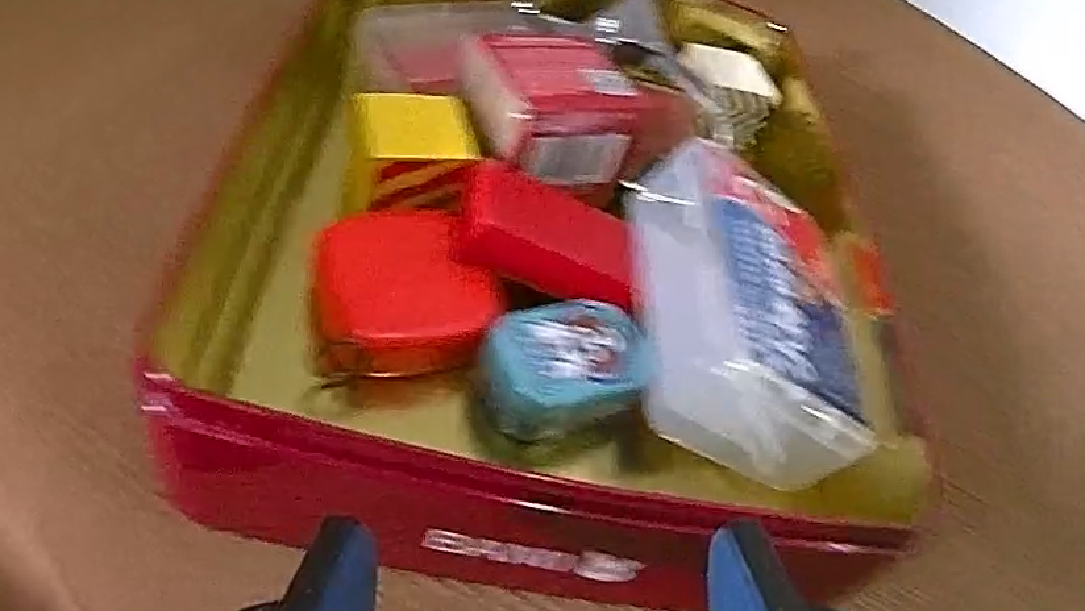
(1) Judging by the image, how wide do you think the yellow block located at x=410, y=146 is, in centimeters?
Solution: 3.9
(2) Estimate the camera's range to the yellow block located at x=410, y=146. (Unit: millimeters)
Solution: 232
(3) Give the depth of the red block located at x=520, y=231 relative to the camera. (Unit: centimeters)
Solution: 22.4
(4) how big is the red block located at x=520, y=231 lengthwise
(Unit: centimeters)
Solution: 5.2
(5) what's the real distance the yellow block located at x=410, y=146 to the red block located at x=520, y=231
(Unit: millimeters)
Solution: 42
